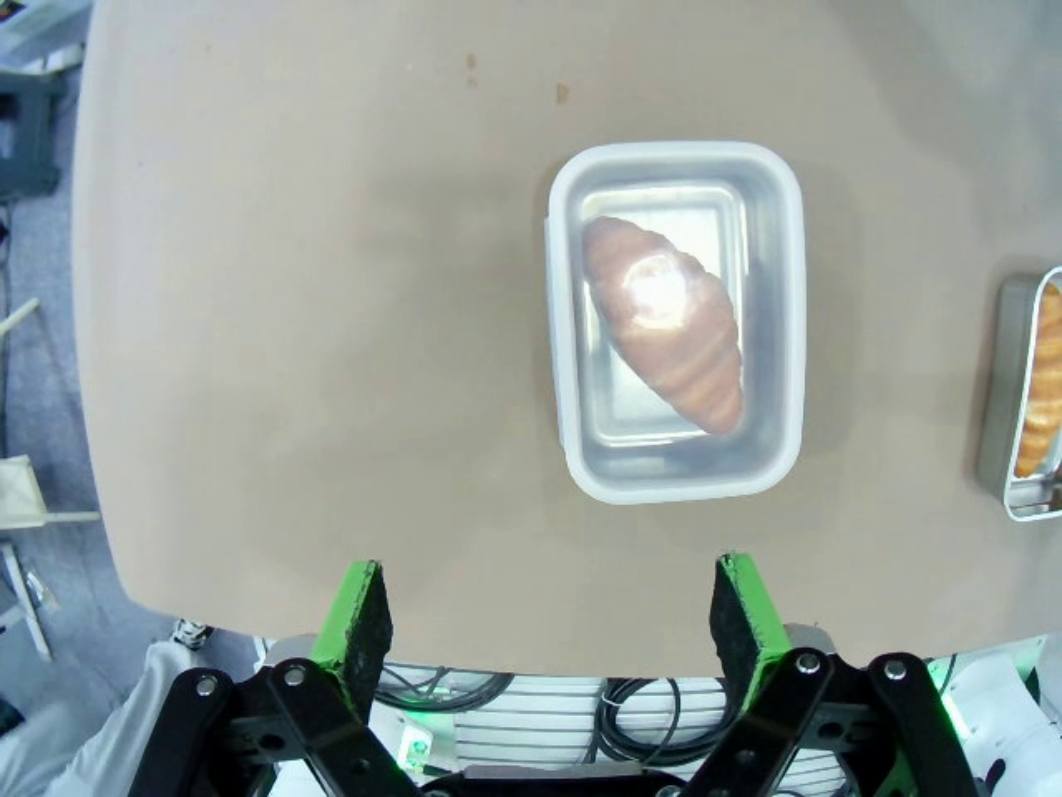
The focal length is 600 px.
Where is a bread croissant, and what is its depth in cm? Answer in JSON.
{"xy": [666, 308], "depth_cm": 31.0}
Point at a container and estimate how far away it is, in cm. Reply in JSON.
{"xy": [720, 200], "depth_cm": 33.5}
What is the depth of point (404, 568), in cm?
41.4
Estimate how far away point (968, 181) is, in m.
0.319
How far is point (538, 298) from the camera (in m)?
0.359
